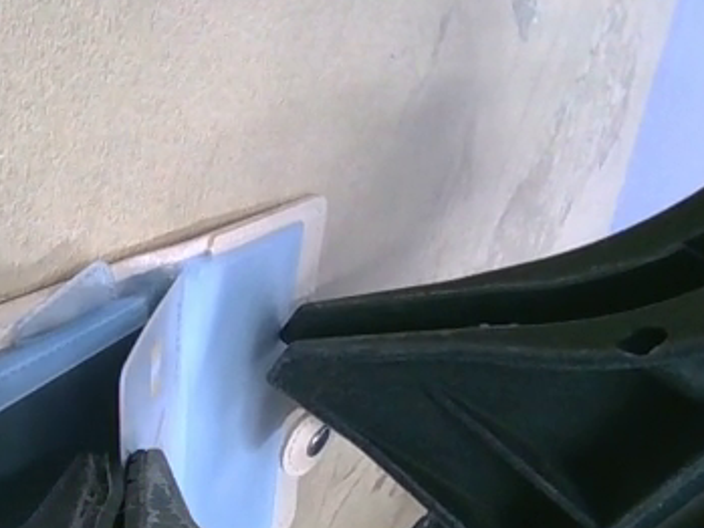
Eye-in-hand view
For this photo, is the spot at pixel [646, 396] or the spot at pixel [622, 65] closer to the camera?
The spot at pixel [646, 396]

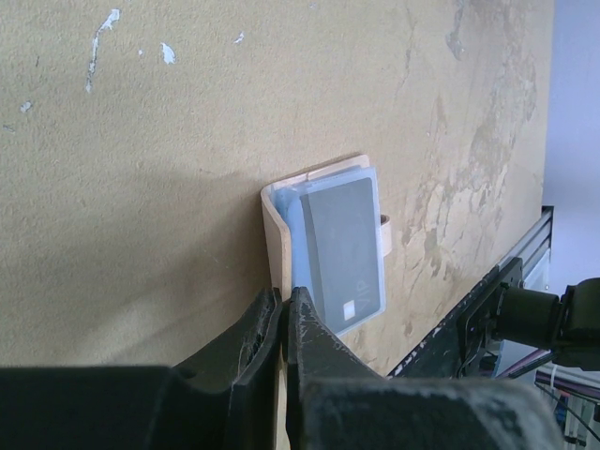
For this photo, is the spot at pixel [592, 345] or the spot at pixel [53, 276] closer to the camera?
The spot at pixel [53, 276]

